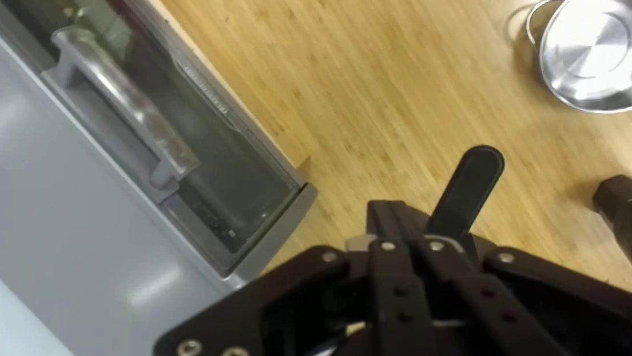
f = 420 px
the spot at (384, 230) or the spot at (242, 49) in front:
the spot at (384, 230)
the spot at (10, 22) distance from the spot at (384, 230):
0.333 meters
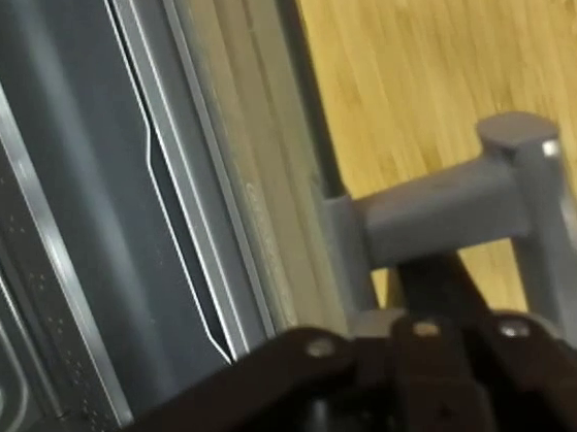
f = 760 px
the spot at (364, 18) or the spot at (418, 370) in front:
the spot at (418, 370)
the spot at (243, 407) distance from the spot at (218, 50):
0.228 meters
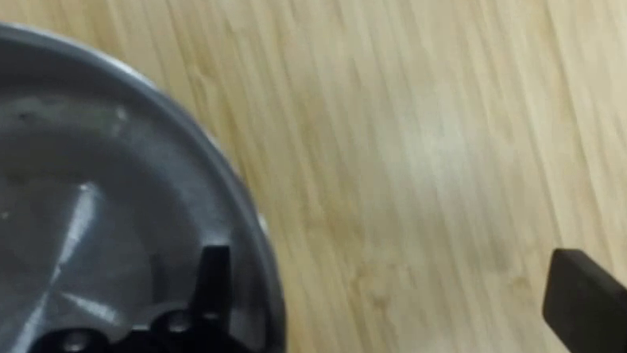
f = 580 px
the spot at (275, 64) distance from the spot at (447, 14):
0.052 meters
